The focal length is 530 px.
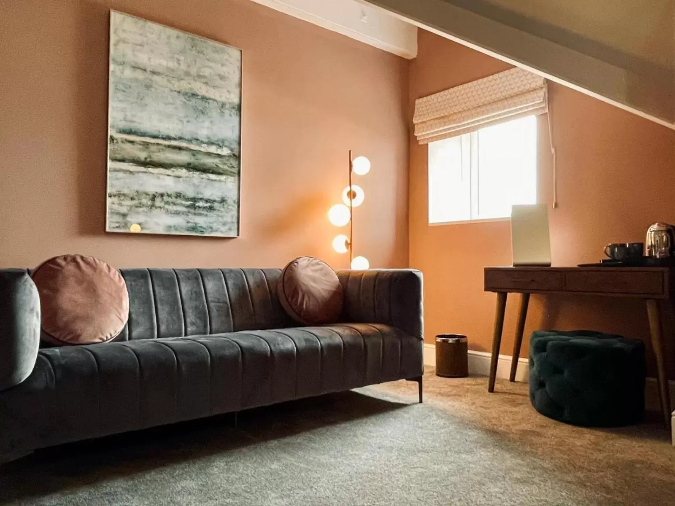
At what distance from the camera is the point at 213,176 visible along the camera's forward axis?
3.23 meters

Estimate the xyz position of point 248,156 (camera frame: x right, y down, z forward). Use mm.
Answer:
(-573, -619, 3412)

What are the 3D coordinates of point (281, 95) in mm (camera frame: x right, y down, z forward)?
(-381, -1069, 3596)

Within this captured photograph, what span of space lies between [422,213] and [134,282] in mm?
2426

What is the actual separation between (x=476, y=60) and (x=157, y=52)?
2220 mm

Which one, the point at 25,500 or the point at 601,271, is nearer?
the point at 25,500

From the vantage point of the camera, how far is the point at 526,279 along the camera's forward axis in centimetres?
294

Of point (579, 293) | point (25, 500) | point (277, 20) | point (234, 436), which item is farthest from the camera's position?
point (277, 20)

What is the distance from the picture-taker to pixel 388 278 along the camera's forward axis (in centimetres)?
287

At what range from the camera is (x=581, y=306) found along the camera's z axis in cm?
320

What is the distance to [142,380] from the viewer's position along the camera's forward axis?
1928 millimetres

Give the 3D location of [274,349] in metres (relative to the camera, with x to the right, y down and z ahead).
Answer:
(-0.27, 0.42, 2.30)

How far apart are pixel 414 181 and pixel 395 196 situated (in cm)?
21

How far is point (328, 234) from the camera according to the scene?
3.84 m

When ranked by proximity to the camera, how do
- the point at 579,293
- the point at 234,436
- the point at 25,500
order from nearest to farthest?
the point at 25,500
the point at 234,436
the point at 579,293

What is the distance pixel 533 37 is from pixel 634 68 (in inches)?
24.5

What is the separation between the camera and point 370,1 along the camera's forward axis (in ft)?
5.07

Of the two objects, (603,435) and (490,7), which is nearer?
(490,7)

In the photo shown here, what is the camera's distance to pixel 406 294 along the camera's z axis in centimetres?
282

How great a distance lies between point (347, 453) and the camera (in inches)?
81.4

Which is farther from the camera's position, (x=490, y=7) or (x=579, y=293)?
(x=579, y=293)

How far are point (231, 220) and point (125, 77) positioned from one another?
0.99 metres

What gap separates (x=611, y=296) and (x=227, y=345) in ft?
6.09
